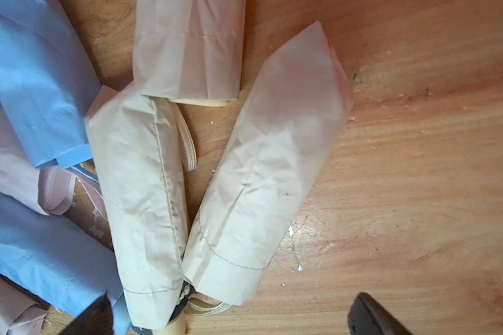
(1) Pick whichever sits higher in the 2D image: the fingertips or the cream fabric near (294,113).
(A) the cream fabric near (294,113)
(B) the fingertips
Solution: A
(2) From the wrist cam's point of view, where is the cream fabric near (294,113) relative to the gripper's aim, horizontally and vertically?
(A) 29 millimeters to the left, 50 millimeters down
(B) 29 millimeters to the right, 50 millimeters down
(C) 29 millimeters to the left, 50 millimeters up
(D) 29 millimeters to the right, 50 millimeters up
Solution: D
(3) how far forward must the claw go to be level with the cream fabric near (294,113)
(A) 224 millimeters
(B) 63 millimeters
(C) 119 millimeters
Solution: B
